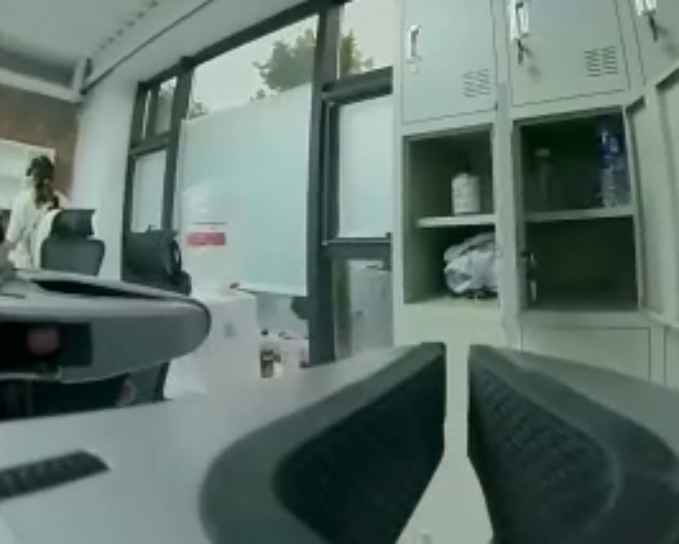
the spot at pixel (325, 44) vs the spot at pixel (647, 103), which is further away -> spot at pixel (325, 44)
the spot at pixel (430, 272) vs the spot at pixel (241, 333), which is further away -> spot at pixel (241, 333)
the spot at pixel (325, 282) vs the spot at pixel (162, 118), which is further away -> spot at pixel (162, 118)
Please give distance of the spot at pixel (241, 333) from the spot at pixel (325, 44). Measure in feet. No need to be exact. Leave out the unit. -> 5
